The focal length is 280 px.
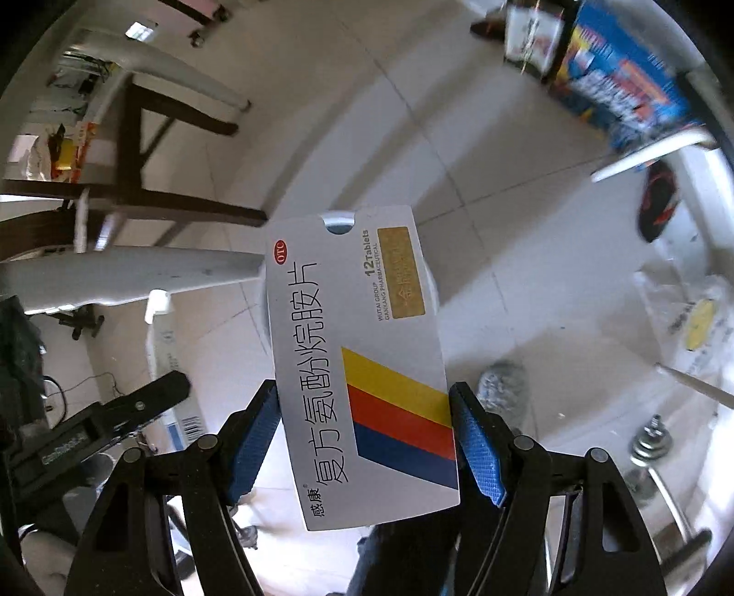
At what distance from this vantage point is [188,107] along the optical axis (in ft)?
1.61

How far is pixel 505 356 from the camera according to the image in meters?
0.54

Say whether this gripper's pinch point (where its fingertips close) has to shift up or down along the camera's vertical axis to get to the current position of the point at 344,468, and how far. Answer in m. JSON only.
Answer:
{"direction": "down", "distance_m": 0.028}

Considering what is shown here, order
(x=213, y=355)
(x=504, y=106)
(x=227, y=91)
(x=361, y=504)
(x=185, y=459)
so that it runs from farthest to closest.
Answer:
1. (x=213, y=355)
2. (x=227, y=91)
3. (x=504, y=106)
4. (x=361, y=504)
5. (x=185, y=459)

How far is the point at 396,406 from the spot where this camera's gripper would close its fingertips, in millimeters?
23

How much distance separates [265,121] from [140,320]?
990mm

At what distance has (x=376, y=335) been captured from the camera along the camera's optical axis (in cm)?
11.5

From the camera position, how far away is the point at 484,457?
7.3cm

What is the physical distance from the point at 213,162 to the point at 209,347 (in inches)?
23.83

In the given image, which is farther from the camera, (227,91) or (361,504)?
(227,91)

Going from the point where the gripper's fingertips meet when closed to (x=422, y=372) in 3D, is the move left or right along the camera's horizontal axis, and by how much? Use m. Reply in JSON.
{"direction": "right", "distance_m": 0.022}

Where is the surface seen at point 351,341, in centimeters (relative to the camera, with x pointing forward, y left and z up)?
(11.4, 0.6, -1.3)

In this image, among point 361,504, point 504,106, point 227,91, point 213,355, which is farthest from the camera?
point 213,355

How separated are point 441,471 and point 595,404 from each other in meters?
0.64

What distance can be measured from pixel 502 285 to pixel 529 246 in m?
0.10

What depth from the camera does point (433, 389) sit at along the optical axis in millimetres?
111

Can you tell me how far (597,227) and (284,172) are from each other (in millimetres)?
758

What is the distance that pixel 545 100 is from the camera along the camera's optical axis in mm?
417

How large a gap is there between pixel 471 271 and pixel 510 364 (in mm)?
212

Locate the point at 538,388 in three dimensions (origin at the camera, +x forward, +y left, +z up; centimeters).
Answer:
(51.5, -37.5, -16.8)

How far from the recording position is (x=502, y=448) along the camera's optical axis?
7.0cm

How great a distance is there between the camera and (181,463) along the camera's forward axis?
0.193 feet

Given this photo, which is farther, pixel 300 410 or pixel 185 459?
pixel 300 410

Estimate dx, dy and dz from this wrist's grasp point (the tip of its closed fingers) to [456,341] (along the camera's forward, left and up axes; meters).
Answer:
(0.436, -0.187, -0.028)

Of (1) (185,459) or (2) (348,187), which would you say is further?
(2) (348,187)

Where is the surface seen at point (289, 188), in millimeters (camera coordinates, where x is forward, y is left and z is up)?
(649, 193, 308)

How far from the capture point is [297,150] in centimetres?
62.9
